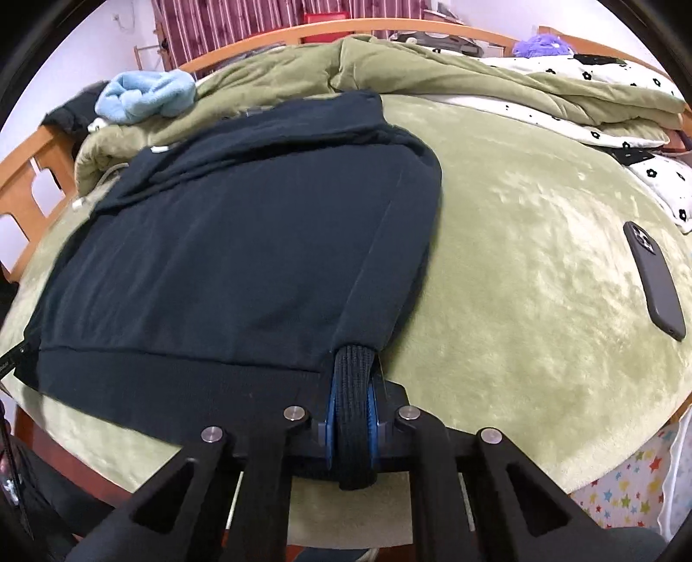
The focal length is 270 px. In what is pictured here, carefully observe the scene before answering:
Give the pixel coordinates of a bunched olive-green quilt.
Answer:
(389,65)

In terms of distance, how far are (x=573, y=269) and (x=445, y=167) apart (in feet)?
0.527

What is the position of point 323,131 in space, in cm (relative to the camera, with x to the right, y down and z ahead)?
(-3.6, -20.7, 29.2)

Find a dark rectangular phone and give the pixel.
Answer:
[655, 281]

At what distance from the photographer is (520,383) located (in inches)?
4.45

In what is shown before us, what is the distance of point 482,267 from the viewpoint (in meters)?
0.157

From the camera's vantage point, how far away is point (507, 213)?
7.40 inches

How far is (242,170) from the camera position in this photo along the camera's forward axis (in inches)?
10.71

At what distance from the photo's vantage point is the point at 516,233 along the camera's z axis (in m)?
0.173

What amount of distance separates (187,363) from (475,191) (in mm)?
258

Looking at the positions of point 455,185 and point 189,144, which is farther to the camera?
point 189,144

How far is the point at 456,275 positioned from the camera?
0.155 m

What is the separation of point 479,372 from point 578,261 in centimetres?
13.6

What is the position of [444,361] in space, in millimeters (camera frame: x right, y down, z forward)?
(47, 34, 126)

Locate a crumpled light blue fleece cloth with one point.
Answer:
[144, 97]

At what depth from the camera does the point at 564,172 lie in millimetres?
237

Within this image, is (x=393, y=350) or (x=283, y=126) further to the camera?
(x=283, y=126)

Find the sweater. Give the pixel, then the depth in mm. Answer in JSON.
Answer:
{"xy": [242, 241], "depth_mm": 186}

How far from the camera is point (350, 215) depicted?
19.0cm

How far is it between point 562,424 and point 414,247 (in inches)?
5.48

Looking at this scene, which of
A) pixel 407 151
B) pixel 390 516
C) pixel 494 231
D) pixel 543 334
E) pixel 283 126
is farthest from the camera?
pixel 283 126
